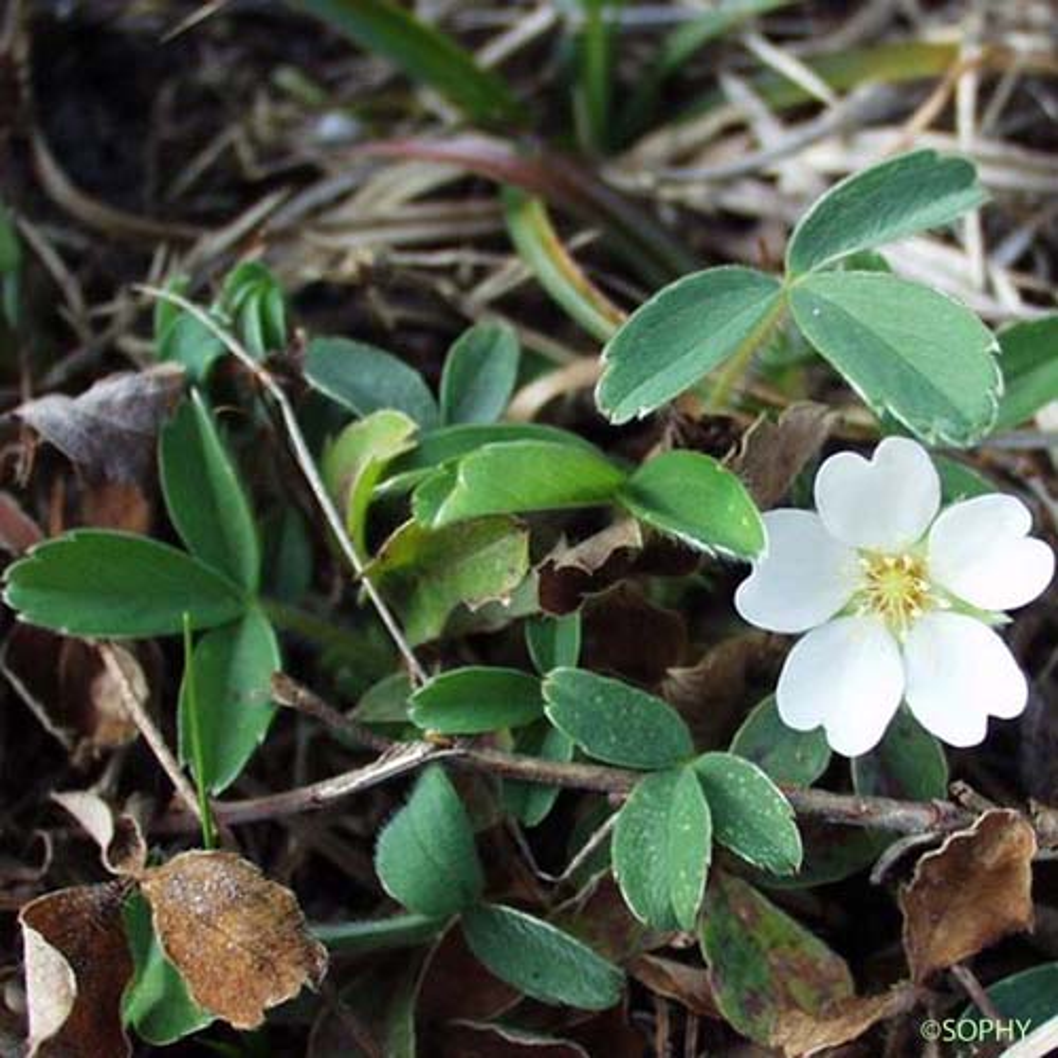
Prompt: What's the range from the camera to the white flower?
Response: 17.1cm

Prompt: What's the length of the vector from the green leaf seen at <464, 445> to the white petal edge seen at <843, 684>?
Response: 3.2cm

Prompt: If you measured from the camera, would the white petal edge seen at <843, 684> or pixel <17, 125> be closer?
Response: the white petal edge seen at <843, 684>

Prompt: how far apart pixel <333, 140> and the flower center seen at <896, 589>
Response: 8.1cm

